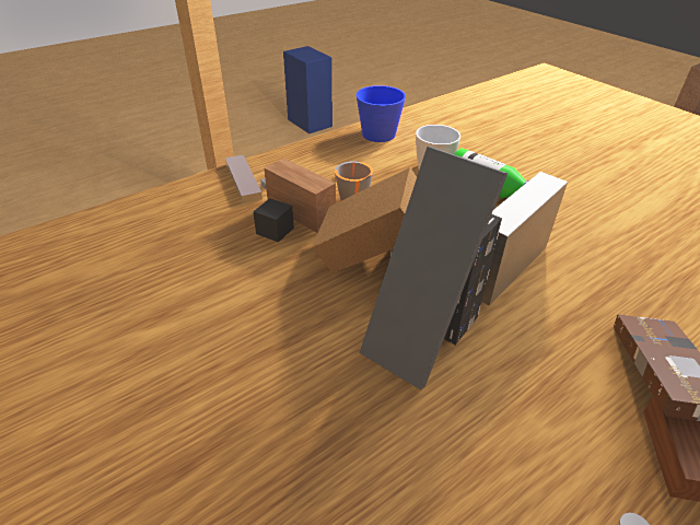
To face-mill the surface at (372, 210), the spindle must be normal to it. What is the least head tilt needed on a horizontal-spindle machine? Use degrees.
54
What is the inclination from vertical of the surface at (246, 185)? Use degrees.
90
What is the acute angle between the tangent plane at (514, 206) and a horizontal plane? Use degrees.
0
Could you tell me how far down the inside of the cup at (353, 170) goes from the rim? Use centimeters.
5
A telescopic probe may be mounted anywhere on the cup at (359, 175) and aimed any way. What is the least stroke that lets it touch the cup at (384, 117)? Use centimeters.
16
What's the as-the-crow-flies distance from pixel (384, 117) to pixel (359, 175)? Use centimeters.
18
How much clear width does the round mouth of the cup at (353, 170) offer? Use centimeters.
5
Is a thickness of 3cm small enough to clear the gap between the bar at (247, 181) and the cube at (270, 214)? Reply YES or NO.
YES.
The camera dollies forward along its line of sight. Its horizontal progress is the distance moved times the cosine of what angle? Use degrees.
40
